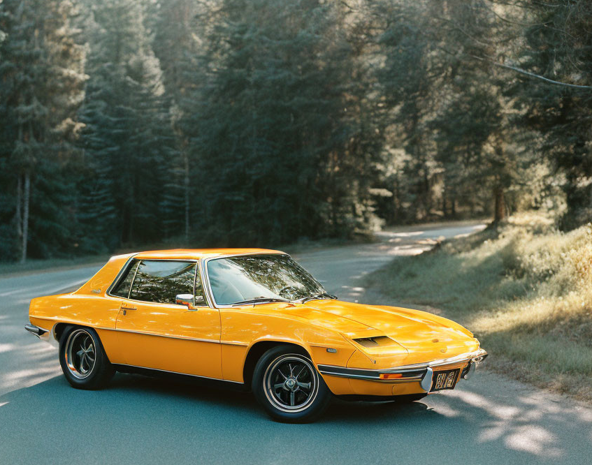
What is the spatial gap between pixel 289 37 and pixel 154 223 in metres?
23.3

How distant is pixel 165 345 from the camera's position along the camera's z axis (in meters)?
6.89

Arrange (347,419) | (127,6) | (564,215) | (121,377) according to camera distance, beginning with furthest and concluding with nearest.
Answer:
(127,6) > (564,215) > (121,377) > (347,419)

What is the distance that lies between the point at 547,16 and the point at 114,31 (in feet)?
190

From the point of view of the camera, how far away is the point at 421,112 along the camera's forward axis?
29450 millimetres

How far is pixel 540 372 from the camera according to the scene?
8.20 m

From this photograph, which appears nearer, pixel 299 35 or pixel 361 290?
pixel 361 290

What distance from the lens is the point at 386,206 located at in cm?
6631

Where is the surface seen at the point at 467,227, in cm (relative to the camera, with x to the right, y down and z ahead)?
(1284, -39, 5267)

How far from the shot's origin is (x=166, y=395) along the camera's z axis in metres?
7.27

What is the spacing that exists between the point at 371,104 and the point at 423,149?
4.62 meters

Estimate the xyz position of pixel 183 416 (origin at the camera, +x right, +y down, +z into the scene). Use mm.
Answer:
(-1022, 1673, 6405)

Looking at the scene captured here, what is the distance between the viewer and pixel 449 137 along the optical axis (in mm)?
30241

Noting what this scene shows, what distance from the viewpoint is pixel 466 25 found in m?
15.3

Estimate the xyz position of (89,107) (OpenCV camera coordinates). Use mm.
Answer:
(-16044, -9707, 54969)

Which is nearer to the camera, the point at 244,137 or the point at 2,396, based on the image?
the point at 2,396

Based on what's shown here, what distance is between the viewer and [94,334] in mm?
7518

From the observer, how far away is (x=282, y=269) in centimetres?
747

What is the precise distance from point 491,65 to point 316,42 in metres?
17.3

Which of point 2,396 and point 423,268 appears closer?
point 2,396

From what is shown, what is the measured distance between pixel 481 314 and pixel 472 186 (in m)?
24.5

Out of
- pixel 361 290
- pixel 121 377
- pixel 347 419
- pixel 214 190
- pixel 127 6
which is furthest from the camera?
pixel 127 6

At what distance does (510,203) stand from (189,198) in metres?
25.0
